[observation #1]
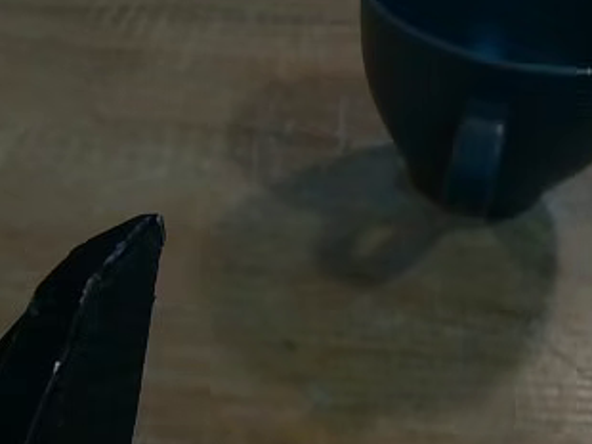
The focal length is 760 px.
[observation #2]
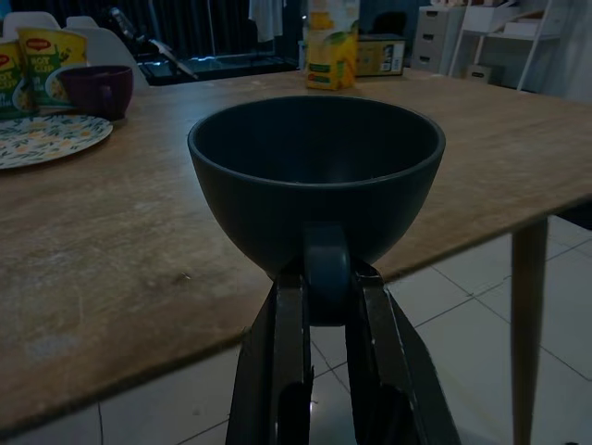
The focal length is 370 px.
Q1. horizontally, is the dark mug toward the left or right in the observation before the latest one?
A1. right

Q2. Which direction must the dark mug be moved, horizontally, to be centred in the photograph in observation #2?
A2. right

